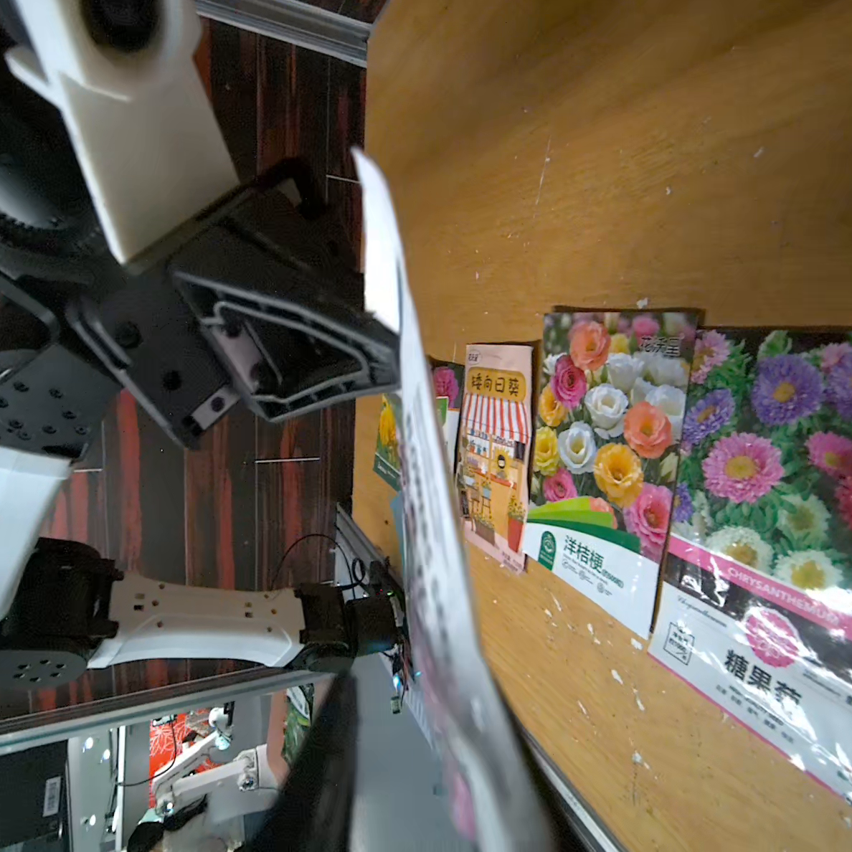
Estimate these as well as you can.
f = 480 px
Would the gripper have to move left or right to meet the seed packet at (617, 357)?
Easy: right.
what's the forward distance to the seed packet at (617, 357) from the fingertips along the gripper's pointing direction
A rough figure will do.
Approx. 221 mm.
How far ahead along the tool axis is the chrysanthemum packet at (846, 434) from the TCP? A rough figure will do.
The chrysanthemum packet at (846, 434) is 109 mm ahead.
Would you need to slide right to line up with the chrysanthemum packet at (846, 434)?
Yes
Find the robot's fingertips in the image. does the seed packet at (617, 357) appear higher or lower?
The seed packet at (617, 357) is higher in the image.
